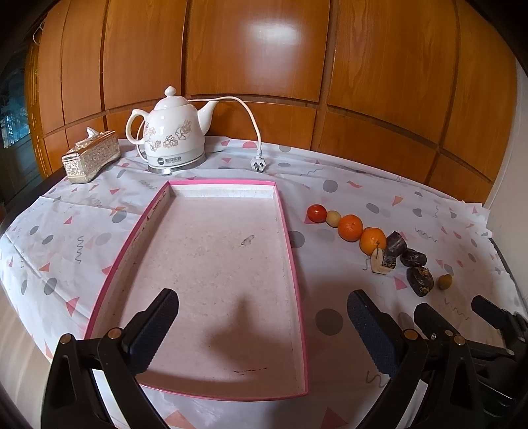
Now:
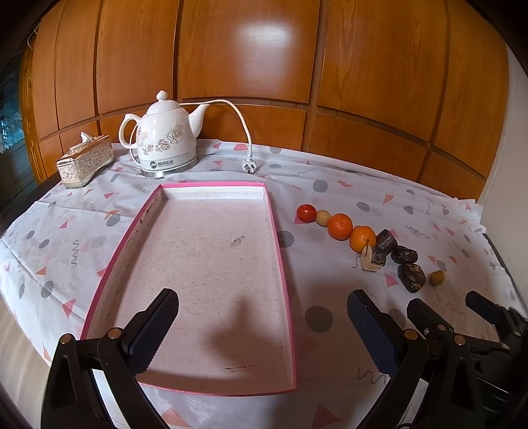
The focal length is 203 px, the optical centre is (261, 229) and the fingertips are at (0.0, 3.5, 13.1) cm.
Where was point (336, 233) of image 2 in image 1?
[346, 234]
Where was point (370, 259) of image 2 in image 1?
[380, 261]
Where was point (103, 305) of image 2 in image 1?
[108, 303]
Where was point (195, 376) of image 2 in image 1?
[202, 379]
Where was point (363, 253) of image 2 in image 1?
[374, 255]
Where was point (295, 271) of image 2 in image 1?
[306, 272]
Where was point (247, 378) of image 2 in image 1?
[256, 381]
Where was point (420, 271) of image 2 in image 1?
[429, 275]
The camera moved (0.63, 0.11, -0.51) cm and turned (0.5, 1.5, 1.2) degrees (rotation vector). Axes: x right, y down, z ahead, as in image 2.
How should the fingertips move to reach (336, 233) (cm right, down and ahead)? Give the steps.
In image 1: (346, 234)
Lens distortion: small
With the camera's turn undone = (346, 234) rotated by (-0.5, -1.5, -1.2) degrees = (340, 234)
Disparity in x = 340 - 336 = 4 px, too small to triangulate
Depth ≈ 28.3 cm
Right of the camera ≈ 10.9 cm
Down from the camera ≈ 0.5 cm
Offset = (right, down, depth) - fingertips = (10.9, 0.5, 28.3) - (0.0, 3.5, 13.1) = (10.9, -3.0, 15.2) cm
Between the fingers? no
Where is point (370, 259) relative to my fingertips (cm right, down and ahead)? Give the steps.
In image 1: (380, 261)
Lens distortion: too large to triangulate
Depth ≈ 23.1 cm
Right of the camera ≈ 13.8 cm
Down from the camera ≈ 3.8 cm
Offset = (right, down, depth) - fingertips = (13.8, 3.8, 23.1) - (0.0, 3.5, 13.1) = (13.8, 0.3, 10.0) cm
Between the fingers? no
